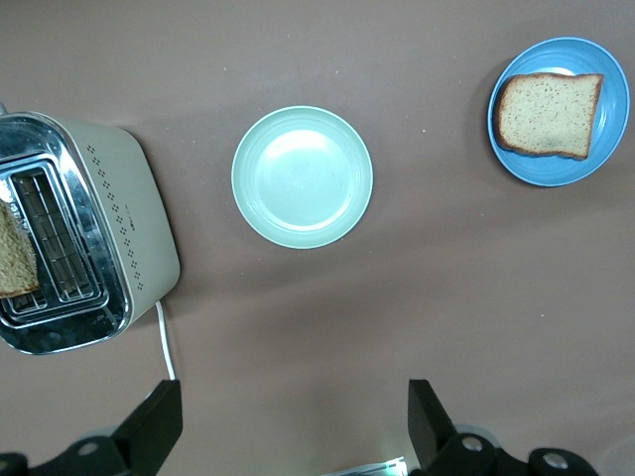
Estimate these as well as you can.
**Question:** how far the surface at (70,270) from the surface at (247,93)
Round it. Write numbers in words.
**Answer:** thirty-two centimetres

**Question:** What depth does the camera see the surface at (92,66) at? Round it. Write numbers in words.
**Answer:** fifty-three centimetres

**Question:** The surface at (247,93) and the surface at (70,270): which one is nearer to the camera?
**Answer:** the surface at (70,270)

**Question:** Guess how far the surface at (192,61) is from the lens. Round it. Write numbers in words.
**Answer:** fifty-three centimetres

**Question:** How far away from the viewer does the surface at (82,324) sit? Round it. Write numbers in words.
**Answer:** forty-one centimetres

**Question:** Say the depth of the surface at (242,65). Round it. Write numbers in words.
**Answer:** fifty-three centimetres

**Question:** I'm wondering how far the surface at (242,65) is from the surface at (82,324). Round it. Write numbers in words.
**Answer:** thirty-eight centimetres

**Question:** What's the 3D distance the surface at (92,66) to the surface at (176,307)? Round it. Write numbers in words.
**Answer:** thirty-six centimetres

